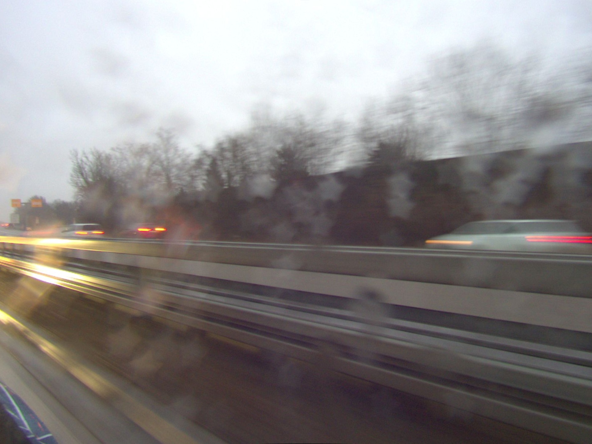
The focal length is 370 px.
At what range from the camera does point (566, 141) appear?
1698 cm

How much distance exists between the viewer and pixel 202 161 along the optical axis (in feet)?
110

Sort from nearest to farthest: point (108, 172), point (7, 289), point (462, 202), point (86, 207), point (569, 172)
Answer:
point (7, 289) → point (462, 202) → point (569, 172) → point (108, 172) → point (86, 207)

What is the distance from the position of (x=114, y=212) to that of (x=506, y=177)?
2108 inches

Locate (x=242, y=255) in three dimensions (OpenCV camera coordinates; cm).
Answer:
(-254, 154, 1758)

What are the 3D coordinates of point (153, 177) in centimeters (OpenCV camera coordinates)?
(-1686, -511, 4420)

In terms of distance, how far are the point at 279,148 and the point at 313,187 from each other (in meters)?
4.13

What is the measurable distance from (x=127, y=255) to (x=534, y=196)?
20.8 m

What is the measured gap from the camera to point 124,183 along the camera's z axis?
179 feet

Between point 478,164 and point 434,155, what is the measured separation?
4329mm

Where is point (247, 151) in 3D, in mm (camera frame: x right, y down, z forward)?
(-4482, -6370, 34616)

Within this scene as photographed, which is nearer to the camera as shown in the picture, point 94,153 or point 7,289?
point 7,289

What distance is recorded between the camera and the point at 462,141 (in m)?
18.8

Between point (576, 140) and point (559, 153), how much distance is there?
37.2 inches

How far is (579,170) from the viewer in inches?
744

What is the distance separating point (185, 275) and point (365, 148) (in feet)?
62.2

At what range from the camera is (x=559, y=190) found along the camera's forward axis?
1939cm

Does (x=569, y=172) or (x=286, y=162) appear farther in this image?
(x=286, y=162)

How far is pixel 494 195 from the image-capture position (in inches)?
823

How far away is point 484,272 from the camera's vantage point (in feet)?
6.89

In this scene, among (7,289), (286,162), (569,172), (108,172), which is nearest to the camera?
(7,289)

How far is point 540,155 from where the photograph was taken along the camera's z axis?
19990mm
